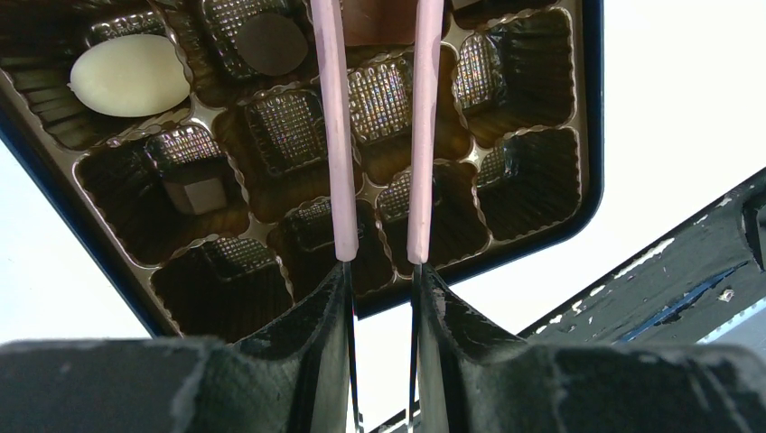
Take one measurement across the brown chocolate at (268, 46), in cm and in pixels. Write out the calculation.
Real size ≈ 2.3 cm
Edges: (248, 64), (295, 24)
Size in the image = √((295 − 248)² + (64 − 24)²) = 62 px
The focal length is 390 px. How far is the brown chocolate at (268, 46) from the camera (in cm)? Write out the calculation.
Depth = focal length × real size / size in the image = 390 × 2.3 / 62 = 14.5 cm
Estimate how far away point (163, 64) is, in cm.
13.7
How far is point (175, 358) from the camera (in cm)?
3.3
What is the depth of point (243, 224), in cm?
14.4
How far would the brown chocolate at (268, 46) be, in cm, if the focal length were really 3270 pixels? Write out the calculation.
Depth = focal length × real size / size in the image = 3270 × 2.3 / 62 = 121.3 cm
